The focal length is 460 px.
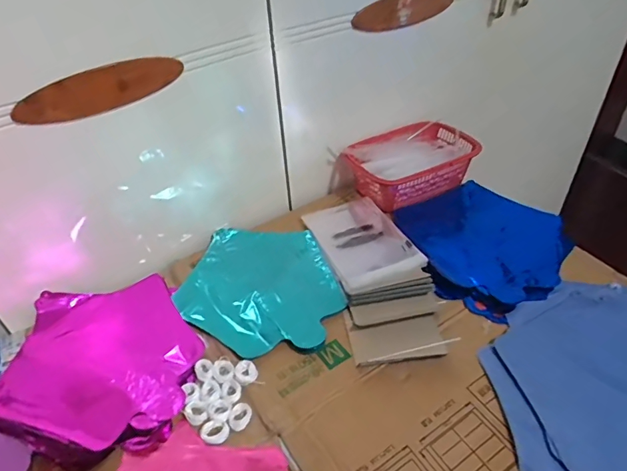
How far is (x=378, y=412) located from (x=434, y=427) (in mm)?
61

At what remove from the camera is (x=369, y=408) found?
514mm

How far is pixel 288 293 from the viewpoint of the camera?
0.646m

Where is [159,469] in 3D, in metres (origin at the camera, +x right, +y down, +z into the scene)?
(-0.157, 0.238, 0.469)

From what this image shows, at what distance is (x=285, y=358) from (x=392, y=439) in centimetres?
15.7

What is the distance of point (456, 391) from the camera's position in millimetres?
531

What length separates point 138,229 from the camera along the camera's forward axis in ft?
2.305

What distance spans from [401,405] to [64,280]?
0.486 meters

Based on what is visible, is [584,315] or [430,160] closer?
[584,315]

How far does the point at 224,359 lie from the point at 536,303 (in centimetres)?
42.4

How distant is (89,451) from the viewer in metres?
0.486

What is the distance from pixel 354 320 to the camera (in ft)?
1.981

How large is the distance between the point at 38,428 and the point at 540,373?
574 millimetres

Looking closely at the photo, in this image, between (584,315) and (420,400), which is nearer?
(420,400)

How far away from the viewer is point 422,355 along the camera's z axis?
1.821ft

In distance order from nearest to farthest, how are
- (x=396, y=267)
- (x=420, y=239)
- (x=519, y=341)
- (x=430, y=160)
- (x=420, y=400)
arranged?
(x=420, y=400), (x=519, y=341), (x=396, y=267), (x=420, y=239), (x=430, y=160)

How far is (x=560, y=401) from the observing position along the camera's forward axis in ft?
1.684

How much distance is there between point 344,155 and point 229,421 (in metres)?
0.481

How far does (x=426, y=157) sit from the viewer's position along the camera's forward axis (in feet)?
2.824

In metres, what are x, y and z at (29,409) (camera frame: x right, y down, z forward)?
(-0.325, 0.200, 0.527)

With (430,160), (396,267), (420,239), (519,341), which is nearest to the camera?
(519,341)

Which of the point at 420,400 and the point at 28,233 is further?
the point at 28,233

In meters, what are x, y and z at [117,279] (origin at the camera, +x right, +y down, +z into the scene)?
(-0.295, 0.067, 0.692)
